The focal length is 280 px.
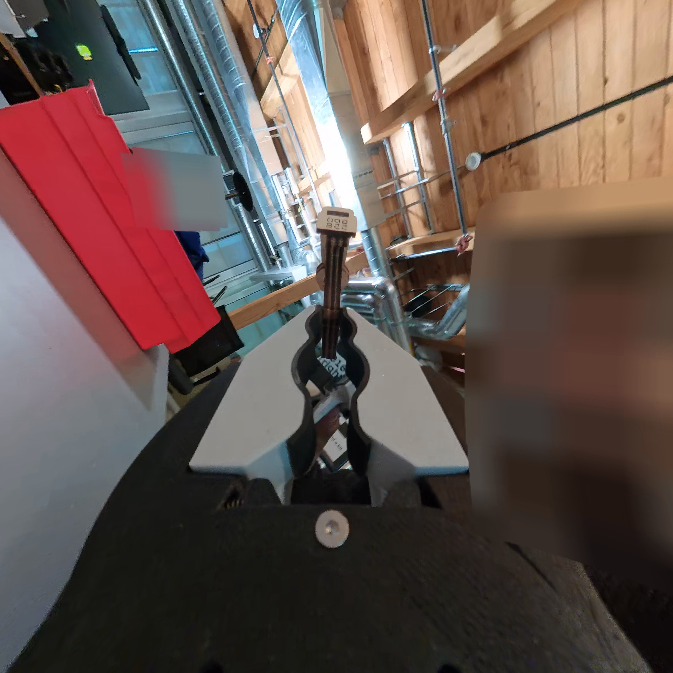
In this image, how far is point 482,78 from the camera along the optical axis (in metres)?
2.208

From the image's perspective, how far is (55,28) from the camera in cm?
377.1

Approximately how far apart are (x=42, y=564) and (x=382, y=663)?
112mm

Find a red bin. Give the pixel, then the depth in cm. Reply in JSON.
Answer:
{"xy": [91, 218], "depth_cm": 31.4}

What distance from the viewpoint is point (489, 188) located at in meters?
2.543

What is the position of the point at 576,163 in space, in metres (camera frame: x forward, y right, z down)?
(1.991, 1.692, -1.222)

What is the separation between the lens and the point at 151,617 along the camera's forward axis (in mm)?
40

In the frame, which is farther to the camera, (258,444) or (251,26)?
(251,26)

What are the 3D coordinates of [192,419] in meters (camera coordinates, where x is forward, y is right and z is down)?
(0.075, -0.038, 0.022)

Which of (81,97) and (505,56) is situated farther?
(505,56)

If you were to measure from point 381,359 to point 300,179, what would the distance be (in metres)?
5.427

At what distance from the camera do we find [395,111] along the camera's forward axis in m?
2.489

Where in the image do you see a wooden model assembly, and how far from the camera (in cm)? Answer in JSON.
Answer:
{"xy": [333, 269], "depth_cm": 12.8}

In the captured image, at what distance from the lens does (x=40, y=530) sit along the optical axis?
9.2 cm

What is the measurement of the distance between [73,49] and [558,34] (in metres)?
5.833

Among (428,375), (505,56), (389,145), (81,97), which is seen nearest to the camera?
(428,375)

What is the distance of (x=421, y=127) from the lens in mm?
2783

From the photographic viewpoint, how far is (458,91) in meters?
2.389

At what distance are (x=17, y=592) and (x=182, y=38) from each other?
6.753 metres
